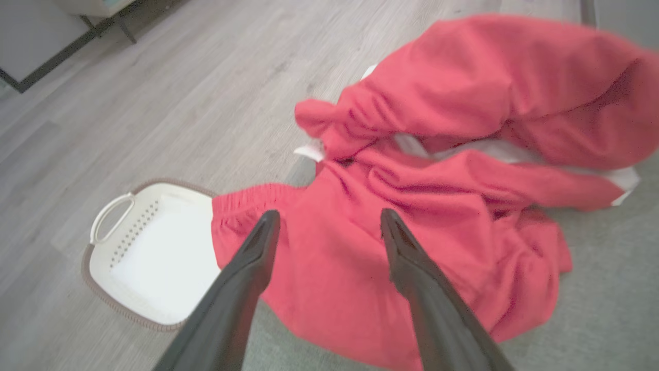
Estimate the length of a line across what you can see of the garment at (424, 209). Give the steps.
Actual span: about 20.6 cm
Edge pixels: (308, 340), (585, 28)
Apparent span = sqrt((585 - 308)^2 + (340 - 28)^2) = 417 px
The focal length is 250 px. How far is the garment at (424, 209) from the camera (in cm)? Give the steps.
Depth = focal length * actual span / apparent span = 250 * 20.6 / 417 = 12.4 cm
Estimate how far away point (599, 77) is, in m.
0.114
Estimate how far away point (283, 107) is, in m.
0.822
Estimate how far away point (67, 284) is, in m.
0.603
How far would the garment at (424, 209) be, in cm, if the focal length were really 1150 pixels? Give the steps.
Depth = focal length * actual span / apparent span = 1150 * 20.6 / 417 = 56.8 cm
